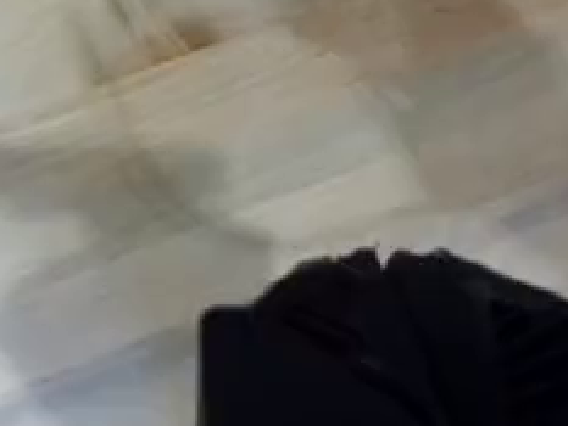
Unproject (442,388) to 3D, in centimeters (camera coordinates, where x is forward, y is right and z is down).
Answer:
(15.6, 2.7, 3.0)

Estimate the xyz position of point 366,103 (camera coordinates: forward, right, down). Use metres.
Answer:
(0.510, 0.046, -0.062)

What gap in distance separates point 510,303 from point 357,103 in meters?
0.339

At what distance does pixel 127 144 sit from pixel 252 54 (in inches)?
3.38

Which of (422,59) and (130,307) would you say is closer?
(130,307)

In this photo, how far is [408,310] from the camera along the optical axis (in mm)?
175

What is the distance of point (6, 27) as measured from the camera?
18.06 inches

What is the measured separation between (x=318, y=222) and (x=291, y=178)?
2.9 cm

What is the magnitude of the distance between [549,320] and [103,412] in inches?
13.48

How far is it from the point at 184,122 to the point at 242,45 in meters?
0.055

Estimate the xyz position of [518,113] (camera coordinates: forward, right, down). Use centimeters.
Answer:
(53.4, 13.4, -5.8)

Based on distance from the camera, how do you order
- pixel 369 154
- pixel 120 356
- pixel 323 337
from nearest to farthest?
pixel 323 337, pixel 120 356, pixel 369 154

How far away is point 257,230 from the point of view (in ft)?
1.621

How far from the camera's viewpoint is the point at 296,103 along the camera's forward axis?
0.500 m

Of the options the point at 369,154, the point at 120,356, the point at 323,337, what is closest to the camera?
the point at 323,337

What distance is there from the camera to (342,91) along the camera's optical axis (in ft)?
1.663

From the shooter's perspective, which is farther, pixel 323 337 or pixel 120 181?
pixel 120 181

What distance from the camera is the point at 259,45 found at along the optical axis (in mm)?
494

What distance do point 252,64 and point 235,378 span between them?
36.3cm

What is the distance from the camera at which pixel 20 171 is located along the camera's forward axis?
461 mm

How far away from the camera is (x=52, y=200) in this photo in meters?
0.465

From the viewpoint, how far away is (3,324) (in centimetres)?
45.8

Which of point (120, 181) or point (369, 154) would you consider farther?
point (369, 154)
